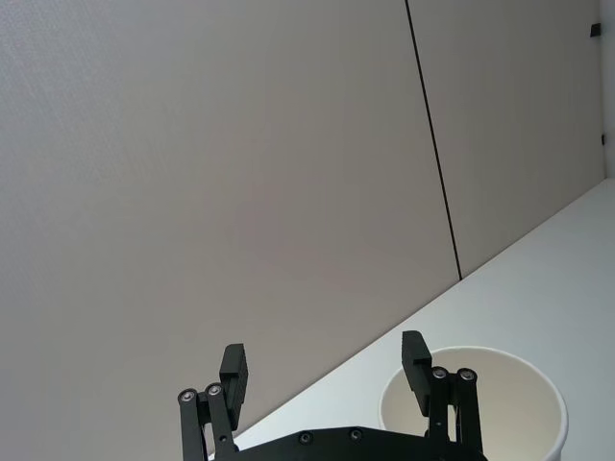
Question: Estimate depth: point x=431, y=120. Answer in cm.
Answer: about 44.8 centimetres

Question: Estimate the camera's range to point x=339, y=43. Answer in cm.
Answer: about 37.4 centimetres

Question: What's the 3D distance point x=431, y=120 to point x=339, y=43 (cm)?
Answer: about 14.8 centimetres

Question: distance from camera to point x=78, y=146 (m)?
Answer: about 0.275 metres

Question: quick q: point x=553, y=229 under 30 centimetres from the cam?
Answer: no

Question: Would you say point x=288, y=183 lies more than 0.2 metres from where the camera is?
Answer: yes

